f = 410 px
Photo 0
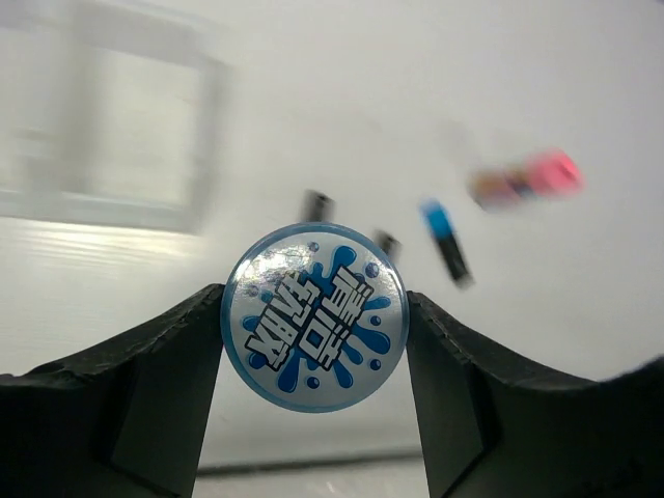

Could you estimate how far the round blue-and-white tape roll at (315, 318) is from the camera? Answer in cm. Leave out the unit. 12.6
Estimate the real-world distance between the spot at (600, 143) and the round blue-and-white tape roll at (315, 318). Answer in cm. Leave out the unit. 65.6
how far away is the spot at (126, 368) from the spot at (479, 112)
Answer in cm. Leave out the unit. 55.3
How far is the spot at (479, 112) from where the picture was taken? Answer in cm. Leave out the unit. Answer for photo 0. 53.4
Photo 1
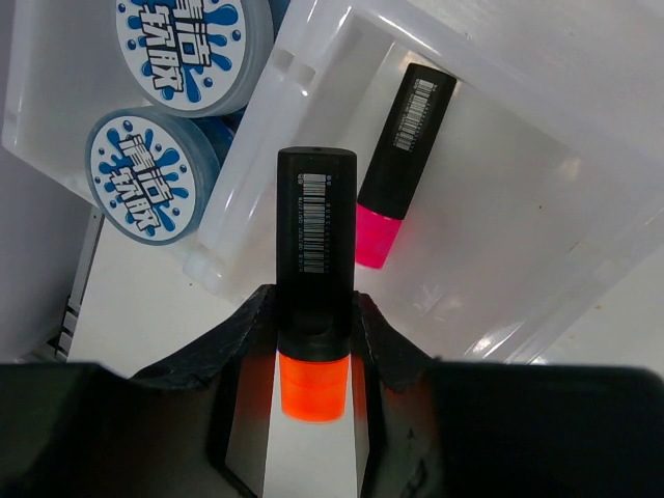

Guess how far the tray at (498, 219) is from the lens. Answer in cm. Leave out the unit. 21.1
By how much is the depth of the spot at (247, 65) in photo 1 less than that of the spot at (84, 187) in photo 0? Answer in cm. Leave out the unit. 22.5
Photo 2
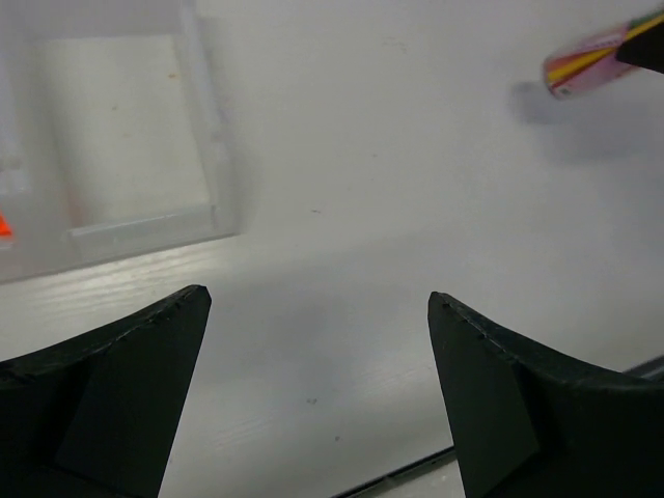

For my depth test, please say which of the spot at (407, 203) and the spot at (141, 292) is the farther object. spot at (407, 203)
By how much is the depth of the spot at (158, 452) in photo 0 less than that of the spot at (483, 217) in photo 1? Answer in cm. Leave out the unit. 12.3
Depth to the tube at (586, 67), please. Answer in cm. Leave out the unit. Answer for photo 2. 33.0
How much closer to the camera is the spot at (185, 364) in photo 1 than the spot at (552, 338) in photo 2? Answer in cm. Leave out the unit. 34.5
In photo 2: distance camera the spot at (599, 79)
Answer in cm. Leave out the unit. 33.2
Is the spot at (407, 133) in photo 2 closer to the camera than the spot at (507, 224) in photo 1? nope
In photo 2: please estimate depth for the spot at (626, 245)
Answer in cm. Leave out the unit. 46.6
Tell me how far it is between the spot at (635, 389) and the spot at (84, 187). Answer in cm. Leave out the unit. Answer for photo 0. 43.4
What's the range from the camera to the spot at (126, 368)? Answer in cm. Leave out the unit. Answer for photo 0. 7.7
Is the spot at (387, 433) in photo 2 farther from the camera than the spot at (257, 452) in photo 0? nope
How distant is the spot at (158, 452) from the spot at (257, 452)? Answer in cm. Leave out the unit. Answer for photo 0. 37.3
